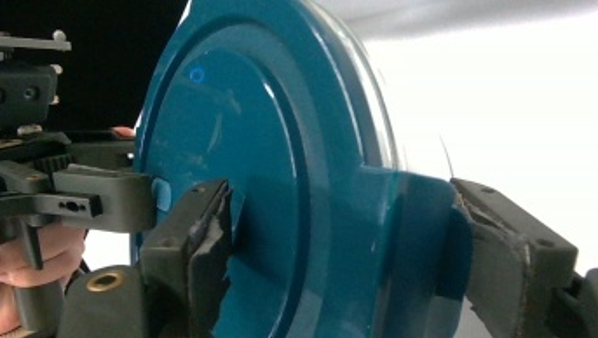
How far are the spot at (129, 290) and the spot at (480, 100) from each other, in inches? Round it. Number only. 6
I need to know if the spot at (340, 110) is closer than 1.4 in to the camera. no
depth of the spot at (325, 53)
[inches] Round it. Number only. 3
